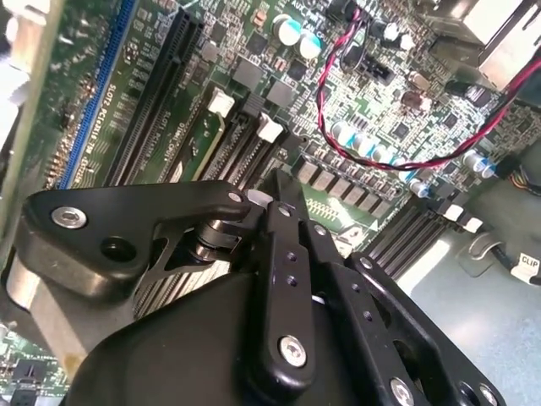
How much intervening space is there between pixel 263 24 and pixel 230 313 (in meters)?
0.099

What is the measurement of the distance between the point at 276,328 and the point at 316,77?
10.3cm

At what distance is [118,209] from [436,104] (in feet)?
0.472

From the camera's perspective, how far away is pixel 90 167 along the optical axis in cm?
13.3

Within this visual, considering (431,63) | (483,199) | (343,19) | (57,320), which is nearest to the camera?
(57,320)

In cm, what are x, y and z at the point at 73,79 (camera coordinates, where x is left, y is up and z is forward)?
(4.2, 2.6, 7.0)

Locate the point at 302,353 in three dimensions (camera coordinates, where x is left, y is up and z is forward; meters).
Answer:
(-0.006, -0.029, 0.063)

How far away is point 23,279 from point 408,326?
9.7 centimetres

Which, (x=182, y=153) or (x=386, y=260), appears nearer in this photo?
(x=182, y=153)

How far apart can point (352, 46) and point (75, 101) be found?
0.326 ft

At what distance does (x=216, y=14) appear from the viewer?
0.372 ft

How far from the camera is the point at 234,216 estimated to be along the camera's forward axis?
10.5 centimetres

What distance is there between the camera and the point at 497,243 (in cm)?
18.6

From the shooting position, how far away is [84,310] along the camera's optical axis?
2.53 inches

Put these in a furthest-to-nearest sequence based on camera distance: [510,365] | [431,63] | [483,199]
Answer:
[483,199]
[510,365]
[431,63]

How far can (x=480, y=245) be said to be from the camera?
0.628 feet

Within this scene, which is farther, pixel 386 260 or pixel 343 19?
pixel 386 260

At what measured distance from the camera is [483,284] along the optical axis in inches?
7.43

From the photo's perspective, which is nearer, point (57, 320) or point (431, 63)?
point (57, 320)

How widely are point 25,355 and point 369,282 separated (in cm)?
19.5

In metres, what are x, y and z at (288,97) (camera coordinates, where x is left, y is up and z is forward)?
(-0.007, 0.041, 0.131)

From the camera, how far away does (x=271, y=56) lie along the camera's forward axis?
0.410 ft

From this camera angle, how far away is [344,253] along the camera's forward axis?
192mm
